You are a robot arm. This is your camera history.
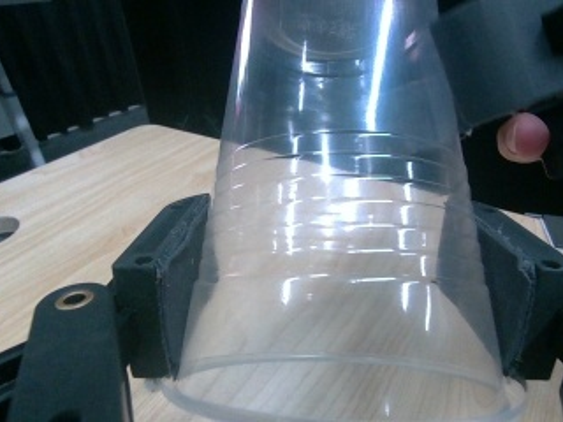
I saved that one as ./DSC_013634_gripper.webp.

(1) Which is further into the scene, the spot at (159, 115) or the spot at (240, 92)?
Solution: The spot at (159, 115).
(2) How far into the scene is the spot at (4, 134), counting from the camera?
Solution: 149.8 centimeters.
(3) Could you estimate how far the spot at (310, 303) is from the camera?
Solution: 6.5 centimeters.
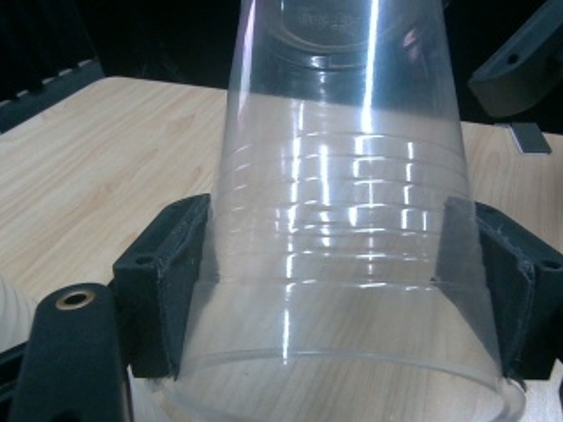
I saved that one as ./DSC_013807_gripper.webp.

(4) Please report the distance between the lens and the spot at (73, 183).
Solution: 33.7 centimeters.
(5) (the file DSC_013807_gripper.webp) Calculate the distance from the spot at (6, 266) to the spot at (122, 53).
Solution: 129.2 centimeters.
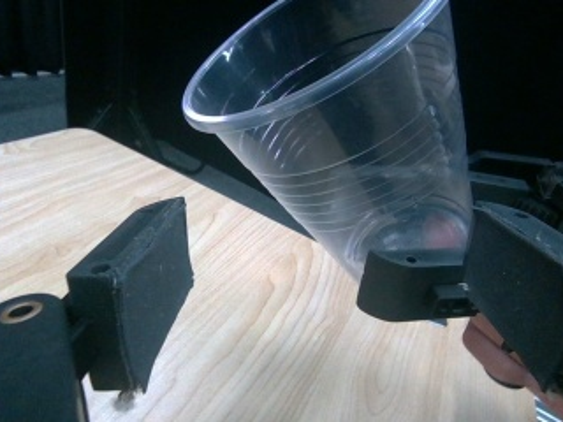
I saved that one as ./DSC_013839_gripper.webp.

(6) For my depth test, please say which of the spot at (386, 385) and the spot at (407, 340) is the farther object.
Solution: The spot at (407, 340).
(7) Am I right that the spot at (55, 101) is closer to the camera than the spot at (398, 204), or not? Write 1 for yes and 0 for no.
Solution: 0
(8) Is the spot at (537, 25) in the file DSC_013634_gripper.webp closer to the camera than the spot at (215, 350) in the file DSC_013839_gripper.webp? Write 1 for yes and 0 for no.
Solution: 1
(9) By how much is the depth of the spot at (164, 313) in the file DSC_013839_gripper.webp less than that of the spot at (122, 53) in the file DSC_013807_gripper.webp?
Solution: 126.2 centimeters.
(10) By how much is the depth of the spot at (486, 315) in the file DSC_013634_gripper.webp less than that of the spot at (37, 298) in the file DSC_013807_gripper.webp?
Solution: 17.3 centimeters.
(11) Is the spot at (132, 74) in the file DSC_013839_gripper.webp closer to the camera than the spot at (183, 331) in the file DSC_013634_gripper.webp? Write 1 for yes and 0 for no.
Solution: 0
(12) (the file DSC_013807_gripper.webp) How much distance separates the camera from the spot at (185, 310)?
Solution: 8.0 centimeters.
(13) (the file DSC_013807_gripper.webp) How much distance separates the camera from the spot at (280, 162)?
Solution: 7.2 centimeters.
